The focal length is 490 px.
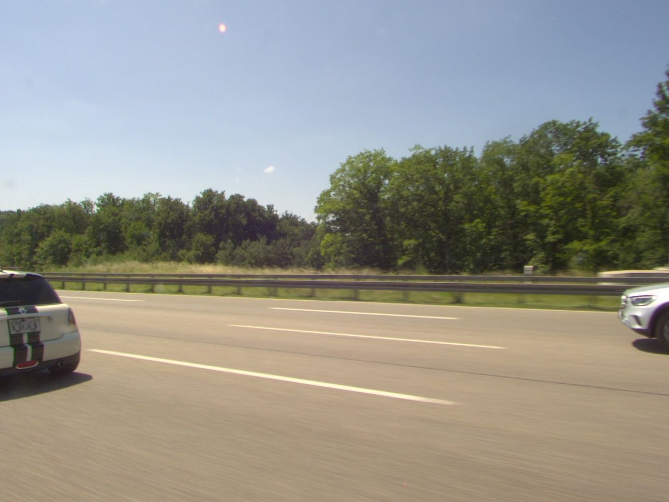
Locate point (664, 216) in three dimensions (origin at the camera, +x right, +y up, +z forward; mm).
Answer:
(27649, 2761, 42404)

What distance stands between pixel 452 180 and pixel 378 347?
49460 mm

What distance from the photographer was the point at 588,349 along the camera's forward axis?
8734 mm

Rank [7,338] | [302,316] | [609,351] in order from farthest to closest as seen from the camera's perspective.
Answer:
[302,316]
[609,351]
[7,338]

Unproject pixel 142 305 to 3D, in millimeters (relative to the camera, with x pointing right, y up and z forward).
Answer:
(-6651, -1820, 16530)

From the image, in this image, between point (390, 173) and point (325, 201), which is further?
point (325, 201)

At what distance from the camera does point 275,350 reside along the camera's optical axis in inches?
326

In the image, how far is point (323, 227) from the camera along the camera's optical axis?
221 feet

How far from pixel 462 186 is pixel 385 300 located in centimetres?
3745

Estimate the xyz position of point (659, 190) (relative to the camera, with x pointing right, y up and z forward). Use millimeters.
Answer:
(29128, 5246, 45378)

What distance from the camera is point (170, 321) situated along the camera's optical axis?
1209cm

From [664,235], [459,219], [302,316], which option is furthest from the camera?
[459,219]

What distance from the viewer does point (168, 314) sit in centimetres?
1399

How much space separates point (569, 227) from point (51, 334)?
50.2 metres

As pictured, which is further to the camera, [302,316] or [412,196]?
[412,196]

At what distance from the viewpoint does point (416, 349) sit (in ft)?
27.7

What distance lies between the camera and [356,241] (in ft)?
205

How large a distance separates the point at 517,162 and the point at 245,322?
47193 mm

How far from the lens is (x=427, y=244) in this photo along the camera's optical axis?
63491mm

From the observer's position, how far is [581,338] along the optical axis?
9668mm

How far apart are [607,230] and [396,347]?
50.8 m

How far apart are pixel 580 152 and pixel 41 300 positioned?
177 ft

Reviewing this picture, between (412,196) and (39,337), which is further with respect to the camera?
(412,196)
